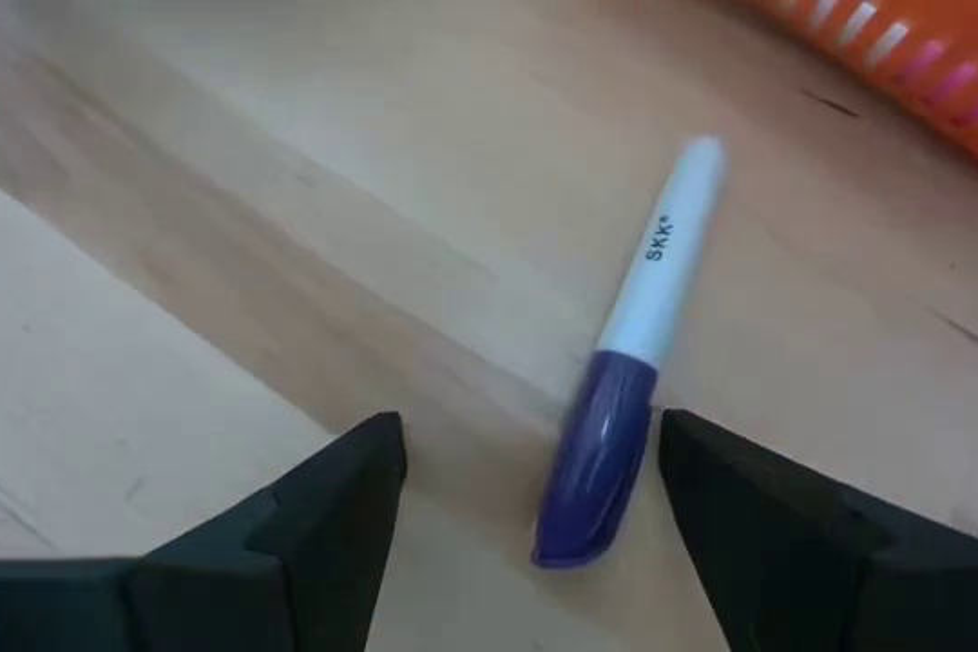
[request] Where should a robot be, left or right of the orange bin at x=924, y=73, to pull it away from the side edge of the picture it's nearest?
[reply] left
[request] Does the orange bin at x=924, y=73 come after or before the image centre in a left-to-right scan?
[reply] after
